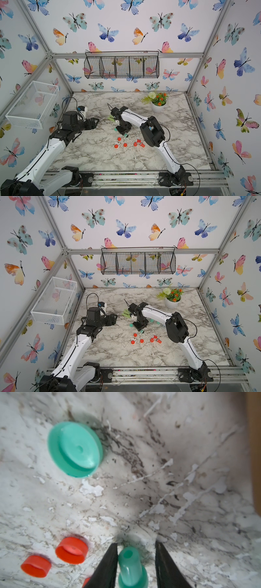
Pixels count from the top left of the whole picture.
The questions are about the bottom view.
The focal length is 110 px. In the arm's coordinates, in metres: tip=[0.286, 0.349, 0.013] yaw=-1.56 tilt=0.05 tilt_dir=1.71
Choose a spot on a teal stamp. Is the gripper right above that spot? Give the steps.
Teal stamp: pixel (130, 567)
Spot straight below the gripper: (134, 550)
Offset right in the picture ≈ -0.002 m
Offset up in the picture ≈ -0.001 m
Picture right, in the arm's axes = (cos(yaw), sin(yaw)) = (cos(-1.56), sin(-1.56)) = (0.011, -1.000)
Picture up, in the arm's axes = (-sin(yaw), cos(yaw)) = (1.000, 0.011)
Move = offset right × picture right + offset up × picture up = -0.002 × (0.011, -1.000) + (-0.001) × (1.000, 0.011) = (-0.001, 0.002) m
Target = tip + move = (0.286, 0.349) + (-0.001, 0.002) = (0.285, 0.351) m
Distance to move = √((-0.001)² + 0.002²) = 0.002 m
Lined up (within 0.02 m)? 0.002 < 0.02, so yes
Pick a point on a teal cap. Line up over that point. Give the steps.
Teal cap: pixel (75, 448)
Spot straight below the gripper: (134, 550)
Offset right in the picture ≈ -0.033 m
Offset up in the picture ≈ 0.076 m
Picture right, in the arm's axes = (cos(yaw), sin(yaw)) = (cos(-1.56), sin(-1.56)) = (0.011, -1.000)
Picture up, in the arm's axes = (-sin(yaw), cos(yaw)) = (1.000, 0.011)
Move = offset right × picture right + offset up × picture up = -0.033 × (0.011, -1.000) + 0.076 × (1.000, 0.011) = (0.076, 0.034) m
Target = tip + move = (0.286, 0.349) + (0.076, 0.034) = (0.362, 0.383) m
Distance to move = √(0.076² + 0.034²) = 0.083 m
Lined up to begin with (within 0.02 m)? 0.083 ≥ 0.02, so no
